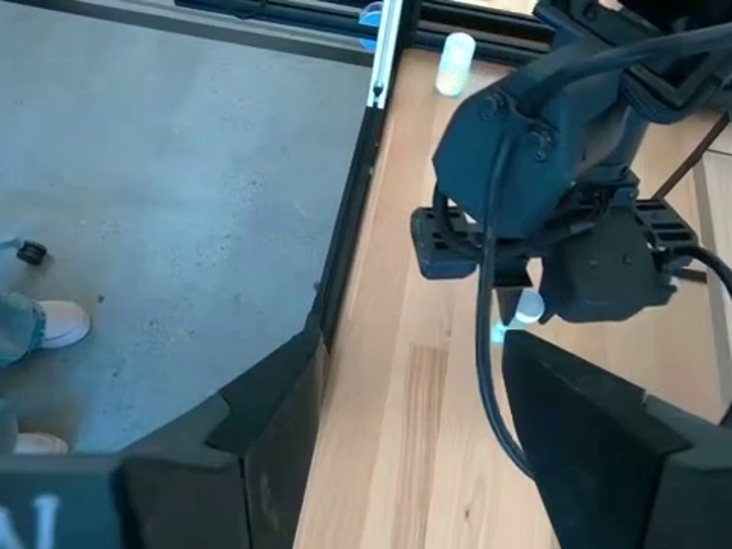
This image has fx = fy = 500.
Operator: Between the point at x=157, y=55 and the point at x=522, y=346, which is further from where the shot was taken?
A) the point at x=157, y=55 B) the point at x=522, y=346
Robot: A
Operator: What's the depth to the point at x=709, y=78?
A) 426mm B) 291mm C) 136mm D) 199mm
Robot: D
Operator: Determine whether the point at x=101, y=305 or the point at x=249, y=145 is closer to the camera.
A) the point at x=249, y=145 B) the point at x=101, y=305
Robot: B
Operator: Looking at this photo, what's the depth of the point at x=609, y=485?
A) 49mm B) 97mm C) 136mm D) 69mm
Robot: D
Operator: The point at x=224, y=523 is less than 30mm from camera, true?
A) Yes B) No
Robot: B
